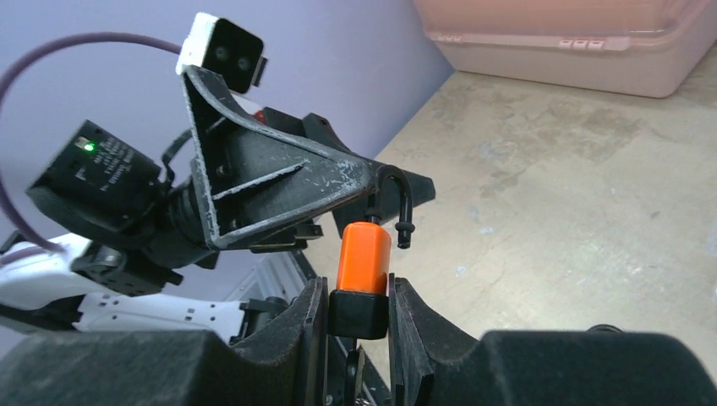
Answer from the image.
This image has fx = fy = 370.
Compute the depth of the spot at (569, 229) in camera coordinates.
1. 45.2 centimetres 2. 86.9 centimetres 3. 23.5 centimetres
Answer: 1
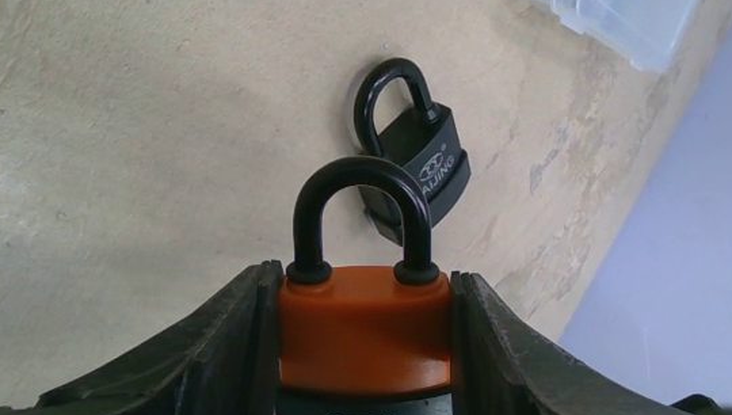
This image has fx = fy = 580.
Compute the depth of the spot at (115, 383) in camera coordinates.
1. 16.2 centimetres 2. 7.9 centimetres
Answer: 2
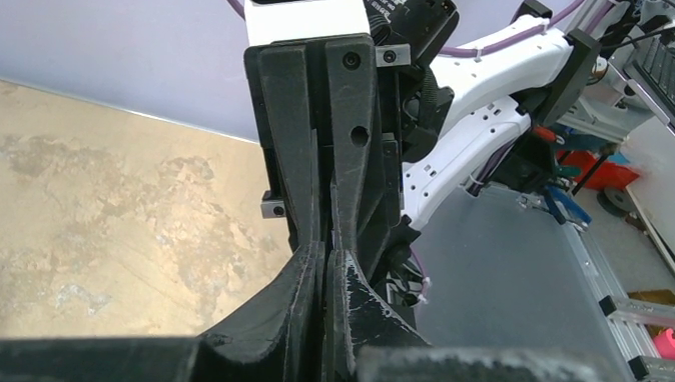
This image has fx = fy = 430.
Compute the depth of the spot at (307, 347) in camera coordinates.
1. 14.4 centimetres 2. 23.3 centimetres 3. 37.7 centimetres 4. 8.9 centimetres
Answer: 4
